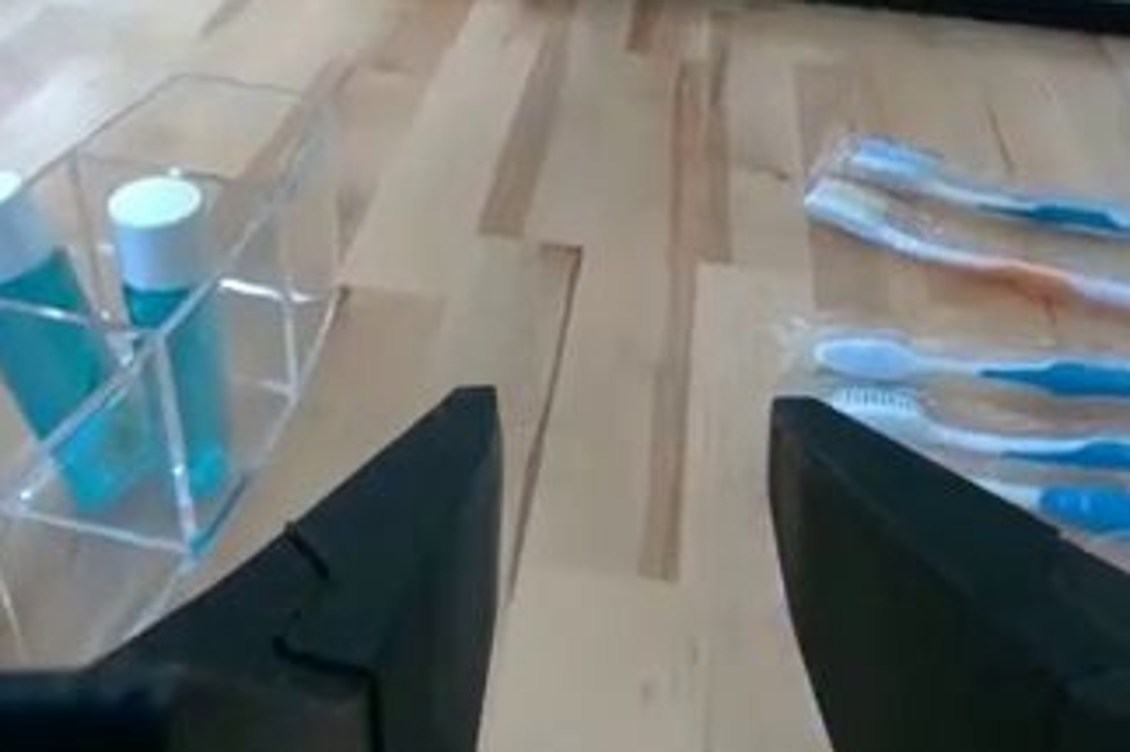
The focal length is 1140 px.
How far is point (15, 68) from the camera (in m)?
0.55
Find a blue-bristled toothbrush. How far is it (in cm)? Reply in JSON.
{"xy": [1121, 456], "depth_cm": 35.3}
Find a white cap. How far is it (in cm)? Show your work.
Pixel: (155, 208)
Edges: (155, 176), (162, 288)
Size in pixels = √((162 − 155)² + (288 − 176)²) = 112 px
Physical size ≈ 2.9 cm
Distance from the camera = focal length × physical size ÷ size in pixels = 1140 × 2.9 ÷ 112 = 29.5 cm
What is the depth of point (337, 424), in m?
0.36
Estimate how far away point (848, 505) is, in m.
0.09
